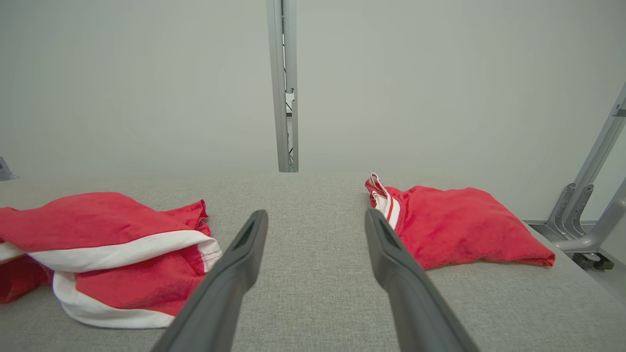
So how far away from us is pixel x=393, y=209 in this picture? Reply in plain English. Answer: 298 mm.
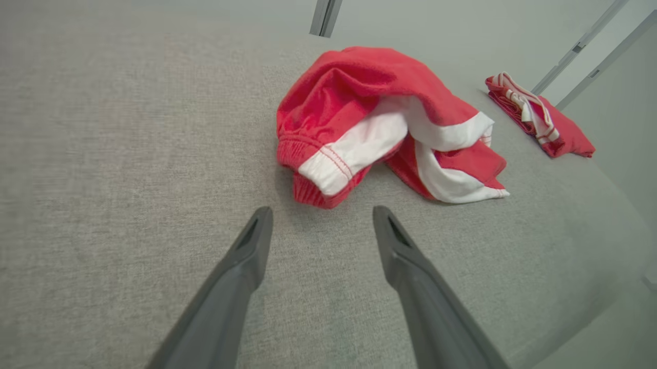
So how far away from us is pixel x=510, y=21 in this picture? Reply in plain English. Answer: 792 mm.
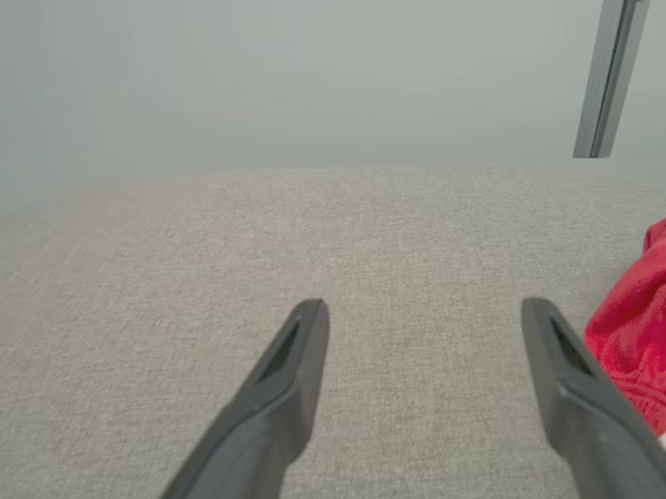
So how far away from us is pixel x=281, y=235 in this picture? Reply in plain English. Answer: 355 mm.
